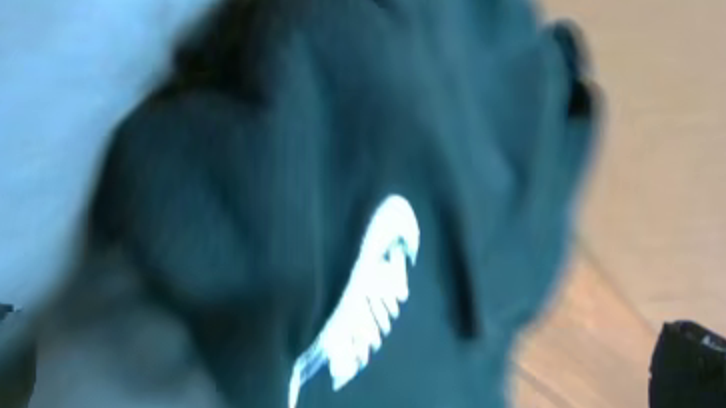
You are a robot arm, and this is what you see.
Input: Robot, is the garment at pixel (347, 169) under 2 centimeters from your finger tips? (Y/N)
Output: N
